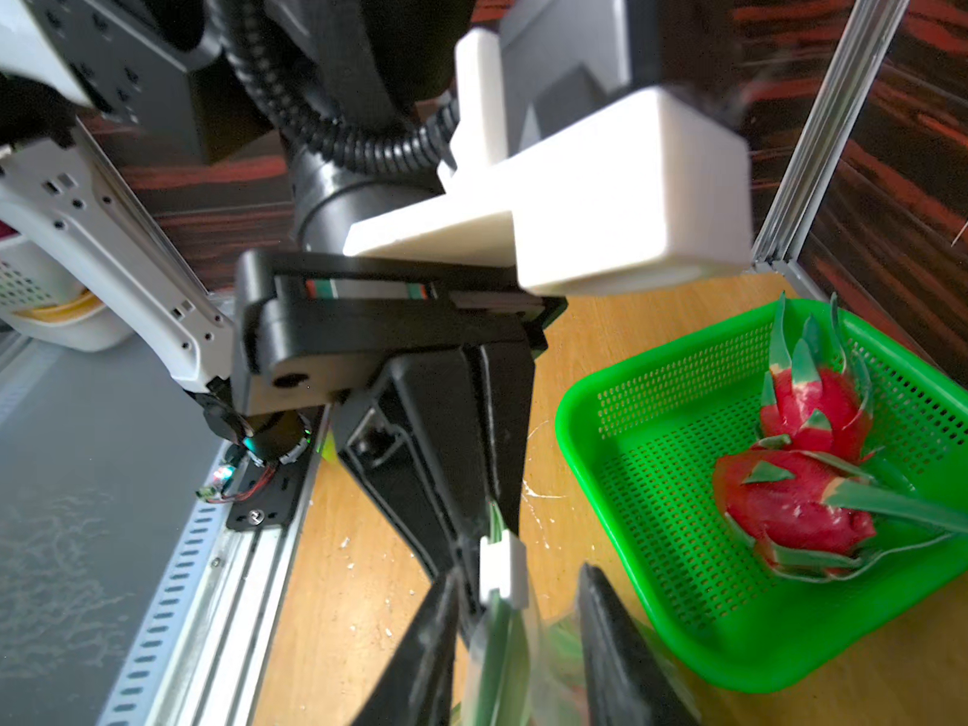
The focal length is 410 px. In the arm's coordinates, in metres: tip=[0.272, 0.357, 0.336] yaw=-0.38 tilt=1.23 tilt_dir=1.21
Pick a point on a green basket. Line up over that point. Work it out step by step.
Green basket: at (663, 477)
Where the gripper would land: (510, 591)
Error right in the picture ≈ 0.158 m
Error up in the picture ≈ 0.199 m
Picture right, in the arm's axes = (cos(yaw), sin(yaw)) = (cos(-0.38), sin(-0.38)) = (0.929, -0.371)
Picture up, in the arm's axes = (-sin(yaw), cos(yaw)) = (0.371, 0.929)
Move = error right × picture right + error up × picture up = 0.158 × (0.929, -0.371) + 0.199 × (0.371, 0.929) = (0.221, 0.126) m
New position = tip + move = (0.272, 0.357) + (0.221, 0.126) = (0.493, 0.483) m
Length of the move = √(0.221² + 0.126²) = 0.254 m
Lined up already (within 0.02 m)? 0.254 ≥ 0.02, so no
